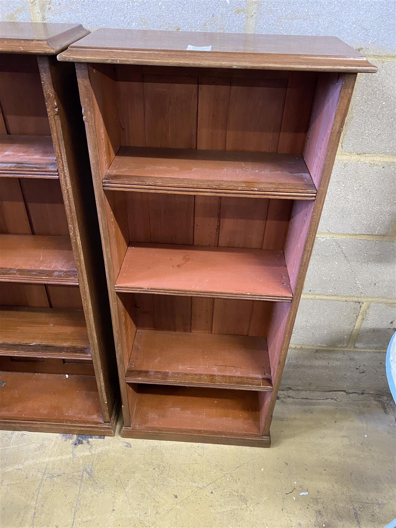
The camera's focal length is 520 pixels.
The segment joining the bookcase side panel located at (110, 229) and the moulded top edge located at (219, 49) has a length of 0.50 m.
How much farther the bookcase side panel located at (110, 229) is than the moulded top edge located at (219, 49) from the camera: 0.20 m.
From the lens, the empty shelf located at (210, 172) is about 1.26 m away.
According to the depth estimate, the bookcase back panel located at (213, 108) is 1.33 m from the camera.
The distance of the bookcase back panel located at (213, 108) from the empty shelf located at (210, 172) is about 0.19 m.
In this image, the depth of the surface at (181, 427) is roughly 1.72 m.
